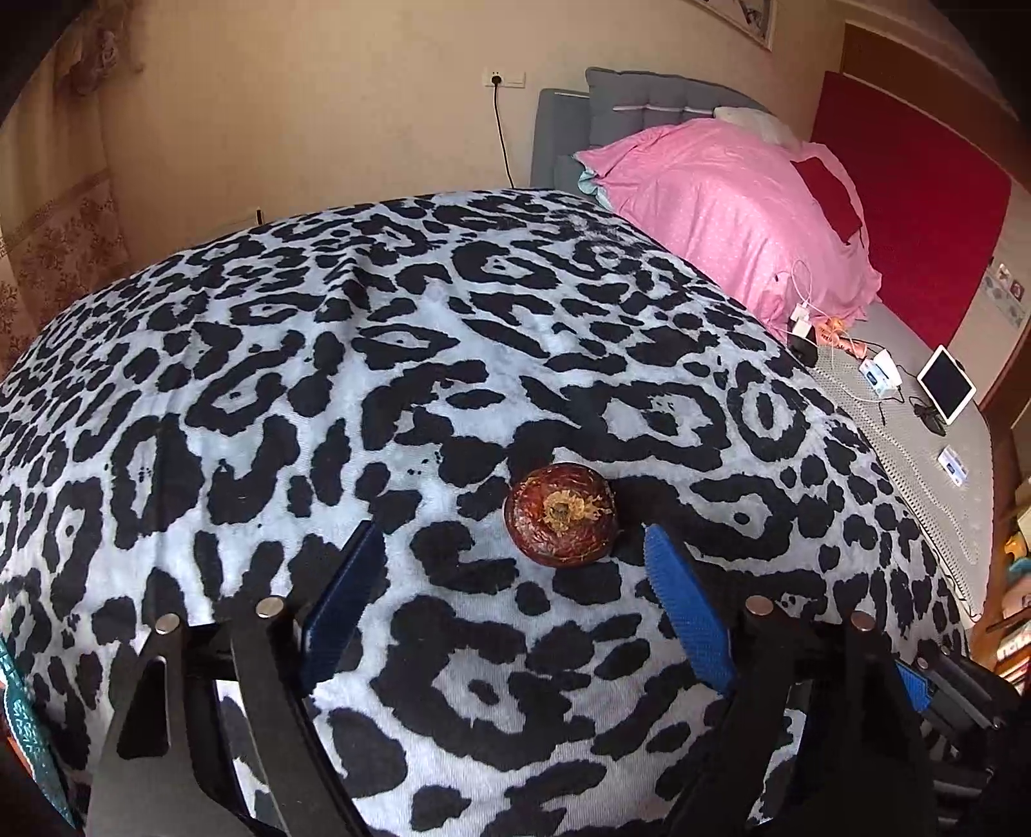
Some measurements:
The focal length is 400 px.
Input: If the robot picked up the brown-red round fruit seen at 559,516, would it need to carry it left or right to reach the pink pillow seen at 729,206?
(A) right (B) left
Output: (A)
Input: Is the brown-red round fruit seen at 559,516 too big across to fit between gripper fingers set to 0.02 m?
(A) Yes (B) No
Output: (A)
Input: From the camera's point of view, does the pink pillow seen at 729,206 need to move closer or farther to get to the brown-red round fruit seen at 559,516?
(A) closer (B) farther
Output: (A)
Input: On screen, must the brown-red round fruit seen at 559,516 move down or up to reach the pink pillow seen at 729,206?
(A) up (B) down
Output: (A)
